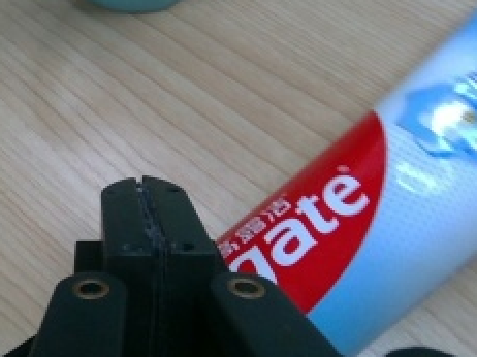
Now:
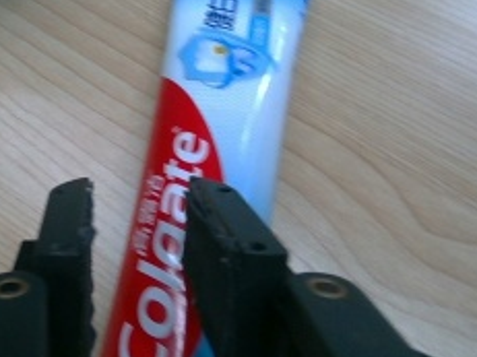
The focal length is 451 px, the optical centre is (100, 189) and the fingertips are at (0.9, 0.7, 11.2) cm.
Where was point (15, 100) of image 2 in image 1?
[135, 147]
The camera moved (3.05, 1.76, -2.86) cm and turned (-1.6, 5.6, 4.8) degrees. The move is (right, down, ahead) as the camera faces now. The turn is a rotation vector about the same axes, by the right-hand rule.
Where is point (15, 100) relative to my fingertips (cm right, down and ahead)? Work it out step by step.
Same point in image 1: (135, 147)
Lens distortion: small
Without the rotation = (135, 147) rotated by (1.6, -5.6, -4.8) degrees = (87, 133)
Shift in x = 87 - 15 = 72 px
Pixels from centre = 87 - 100 = -13 px
Depth = (focal length × move right - pixels from centre × move ahead) / shift = (451 × 3.05 - (-13) × (-2.86)) / 72 = (1375.55 - 37.18) / 72 = 1338.37 / 72 = 18.6 cm
Right of the camera = (x - centre x) × depth / focal length = (15 - 100) × 18.6 / 451 = -3.5 cm
Down from the camera = (y - centre y) × depth / focal length = (100 - 189) × 18.6 / 451 = -3.7 cm
Offset = (right, down, depth) - fingertips = (-3.5, -3.7, 18.6) - (0.9, 0.7, 11.2) = (-4.4, -4.4, 7.4) cm
Between the fingers? no
